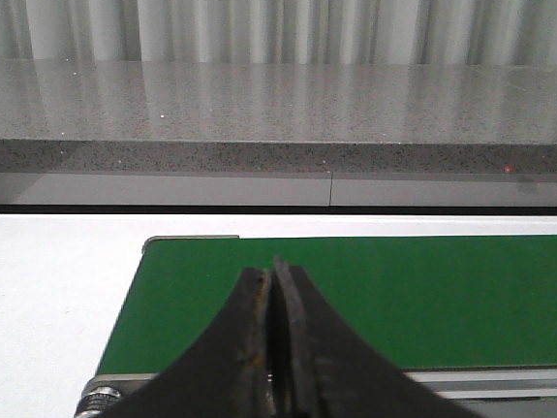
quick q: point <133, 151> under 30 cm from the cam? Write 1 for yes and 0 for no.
0
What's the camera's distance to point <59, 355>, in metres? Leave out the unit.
0.373
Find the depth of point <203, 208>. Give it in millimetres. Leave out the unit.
603
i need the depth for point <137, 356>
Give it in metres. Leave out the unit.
0.278
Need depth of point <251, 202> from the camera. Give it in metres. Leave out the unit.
0.601
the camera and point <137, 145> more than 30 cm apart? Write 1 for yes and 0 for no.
1
